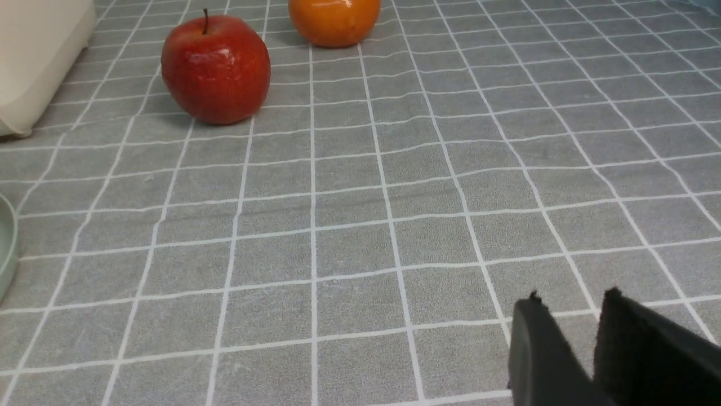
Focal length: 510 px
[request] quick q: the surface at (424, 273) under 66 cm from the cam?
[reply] yes
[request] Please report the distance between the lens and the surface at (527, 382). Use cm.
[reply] 8.4 cm
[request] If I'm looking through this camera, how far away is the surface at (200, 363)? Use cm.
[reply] 24.9 cm
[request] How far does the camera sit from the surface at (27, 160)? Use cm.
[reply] 38.6 cm
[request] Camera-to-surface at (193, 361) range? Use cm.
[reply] 25.0 cm
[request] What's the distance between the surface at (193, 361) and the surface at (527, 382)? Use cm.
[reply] 20.5 cm
